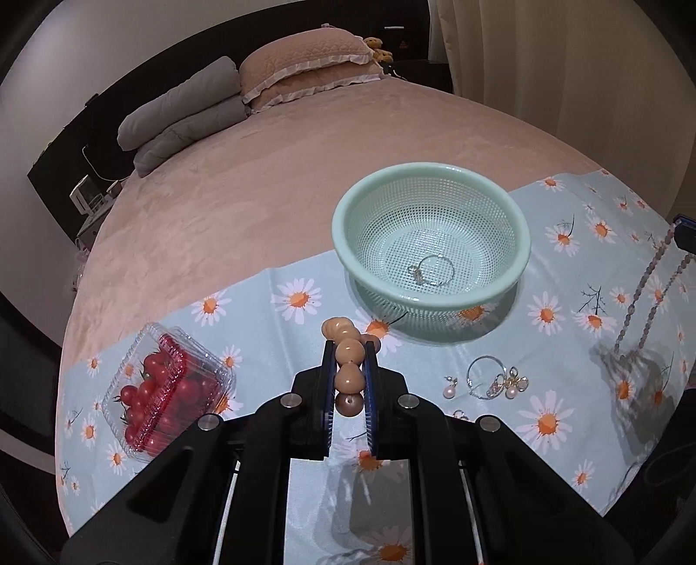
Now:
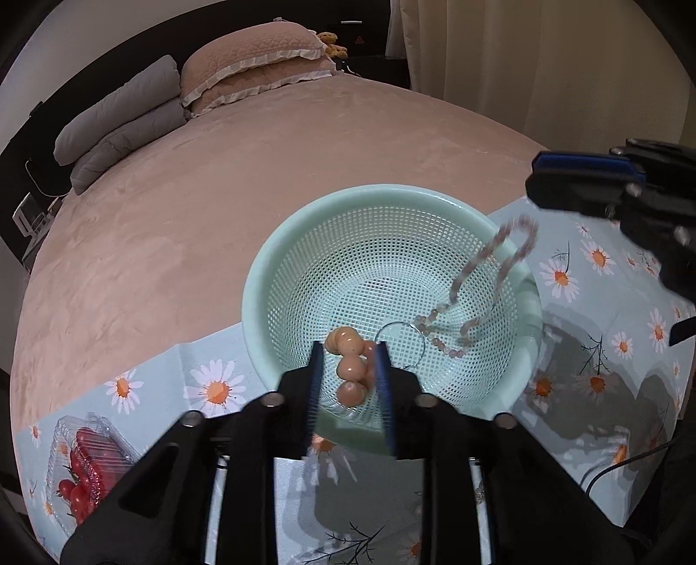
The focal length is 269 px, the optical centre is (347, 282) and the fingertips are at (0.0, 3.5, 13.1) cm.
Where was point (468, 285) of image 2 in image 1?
[486, 234]
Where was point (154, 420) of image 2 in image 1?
[237, 328]
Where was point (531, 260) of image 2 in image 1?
[537, 224]
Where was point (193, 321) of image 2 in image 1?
[281, 254]
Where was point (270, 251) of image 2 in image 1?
[348, 201]
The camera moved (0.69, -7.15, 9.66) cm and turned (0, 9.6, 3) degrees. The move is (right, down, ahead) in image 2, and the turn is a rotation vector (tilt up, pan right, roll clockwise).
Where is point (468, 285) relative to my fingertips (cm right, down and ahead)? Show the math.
Match in image 1: (486, 234)
Lens distortion: too large to triangulate
Depth by eye ≈ 23.1 cm
Right of the camera ≈ 11.2 cm
Down from the camera ≈ 0.2 cm
From the fingertips = (right, down, depth) - fingertips = (11.2, 0.2, 23.1) - (0.0, 3.5, 13.1) = (11.2, -3.3, 10.0) cm
Between the fingers? no
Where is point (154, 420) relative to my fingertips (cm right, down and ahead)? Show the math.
Match in image 1: (237, 328)
Lens distortion: too large to triangulate
Depth by eye ≈ 17.9 cm
Right of the camera ≈ -18.2 cm
Down from the camera ≈ 13.1 cm
From the fingertips = (right, down, depth) - fingertips = (-18.2, 13.1, 17.9) - (0.0, 3.5, 13.1) = (-18.2, 9.6, 4.8) cm
Between the fingers? no
